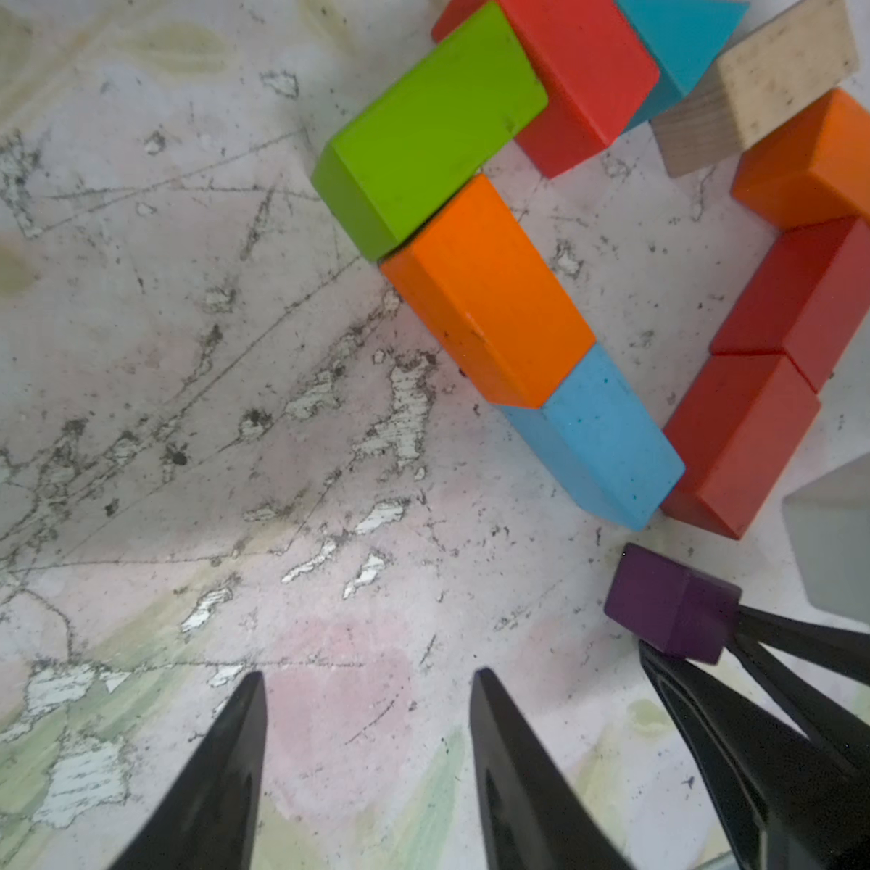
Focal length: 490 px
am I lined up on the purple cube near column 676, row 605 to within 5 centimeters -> No
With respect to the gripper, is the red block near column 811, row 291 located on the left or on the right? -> Right
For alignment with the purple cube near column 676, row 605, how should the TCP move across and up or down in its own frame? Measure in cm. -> 11.1 centimeters to the right, 4.6 centimeters down
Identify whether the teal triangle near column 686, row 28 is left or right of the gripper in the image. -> Right
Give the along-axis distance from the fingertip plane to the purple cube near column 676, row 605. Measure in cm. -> About 6.7 centimeters
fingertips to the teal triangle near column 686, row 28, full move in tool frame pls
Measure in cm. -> 9.6 centimeters to the right, 12.2 centimeters up, 11.9 centimeters forward
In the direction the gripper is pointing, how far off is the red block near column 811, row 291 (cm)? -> About 11.6 centimeters
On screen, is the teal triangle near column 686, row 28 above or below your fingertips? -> Above
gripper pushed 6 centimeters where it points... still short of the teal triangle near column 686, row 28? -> Yes
